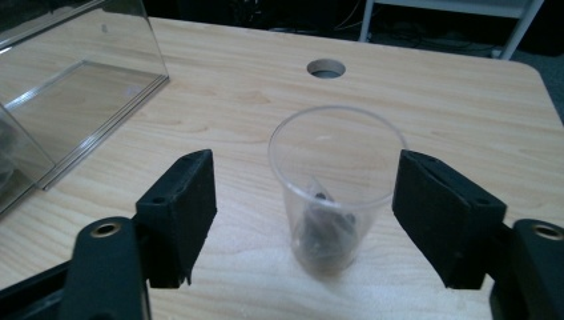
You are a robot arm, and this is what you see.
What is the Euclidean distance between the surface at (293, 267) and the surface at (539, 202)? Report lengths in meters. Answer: about 0.208 m
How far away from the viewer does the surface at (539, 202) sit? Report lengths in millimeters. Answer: about 233 mm
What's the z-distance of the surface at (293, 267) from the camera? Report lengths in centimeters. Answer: about 20.2 cm
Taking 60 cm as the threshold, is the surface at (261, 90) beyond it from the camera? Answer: no
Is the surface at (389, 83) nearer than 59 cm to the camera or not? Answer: yes
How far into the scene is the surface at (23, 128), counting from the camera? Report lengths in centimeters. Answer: about 22.6 cm
